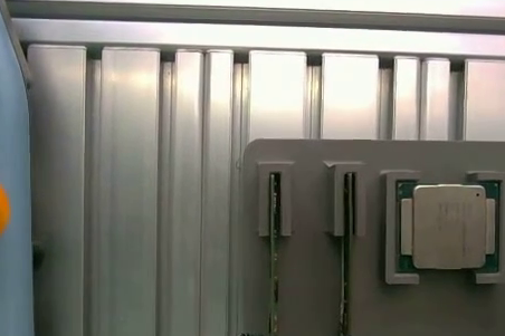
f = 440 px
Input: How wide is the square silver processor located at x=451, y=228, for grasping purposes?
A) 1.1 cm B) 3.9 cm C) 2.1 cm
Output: B
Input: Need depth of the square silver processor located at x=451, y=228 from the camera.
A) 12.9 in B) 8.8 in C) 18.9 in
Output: B
